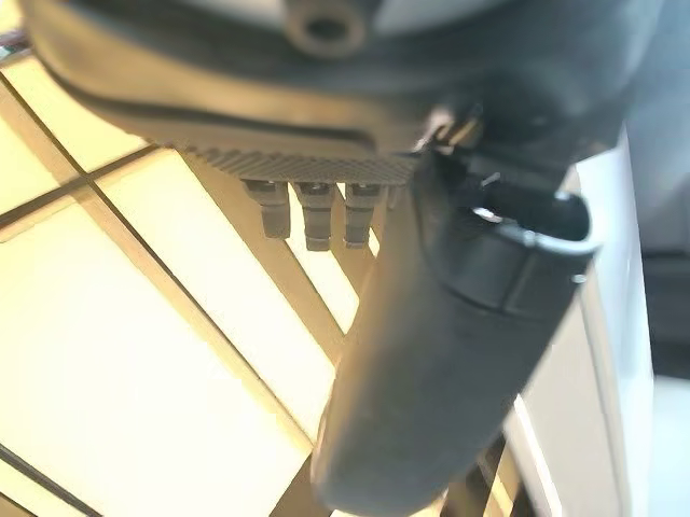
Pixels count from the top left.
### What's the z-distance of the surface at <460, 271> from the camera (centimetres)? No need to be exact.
I'd estimate 5 cm.

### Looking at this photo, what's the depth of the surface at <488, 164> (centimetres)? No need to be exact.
The surface at <488, 164> sits about 5 cm away.

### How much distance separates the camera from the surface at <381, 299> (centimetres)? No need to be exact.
6 cm, roughly.

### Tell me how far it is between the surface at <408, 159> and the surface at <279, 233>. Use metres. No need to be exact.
Best guess: 0.08 m.

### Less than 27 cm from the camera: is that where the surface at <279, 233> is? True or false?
true

